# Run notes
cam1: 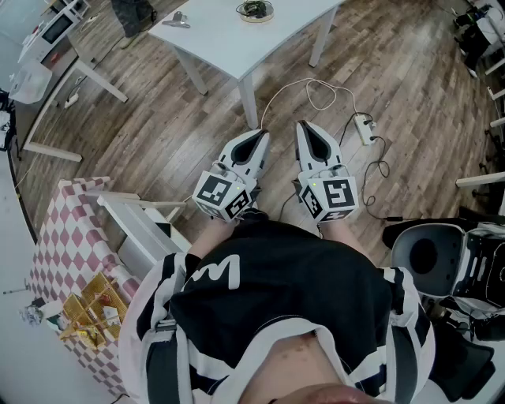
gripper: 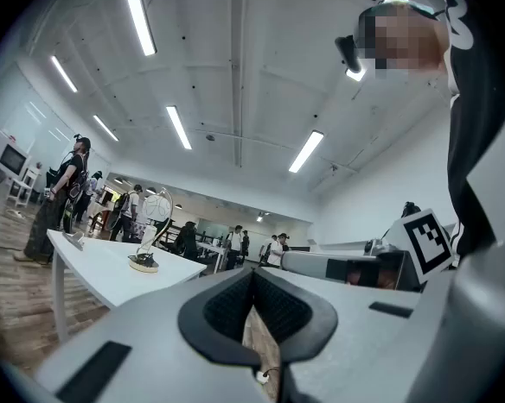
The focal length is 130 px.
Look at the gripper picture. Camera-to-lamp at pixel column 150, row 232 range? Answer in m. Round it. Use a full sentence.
The camera's distance to the lamp at pixel column 150, row 232 comes out to 0.8 m.
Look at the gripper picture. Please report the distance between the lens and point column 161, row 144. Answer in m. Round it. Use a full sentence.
From where the picture was taken, point column 161, row 144 is about 4.1 m away.
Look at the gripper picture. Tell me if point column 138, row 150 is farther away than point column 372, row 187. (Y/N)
Y
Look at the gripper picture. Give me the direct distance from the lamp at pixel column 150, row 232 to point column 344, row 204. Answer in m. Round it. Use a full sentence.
A straight line from the lamp at pixel column 150, row 232 to point column 344, row 204 would be 3.7 m long.
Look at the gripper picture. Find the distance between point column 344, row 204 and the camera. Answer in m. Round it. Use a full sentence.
Relative to the camera, point column 344, row 204 sits at a depth of 2.8 m.
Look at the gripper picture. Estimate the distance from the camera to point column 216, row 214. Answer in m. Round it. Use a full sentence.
Along the camera's viewing axis, point column 216, row 214 is 5.0 m out.
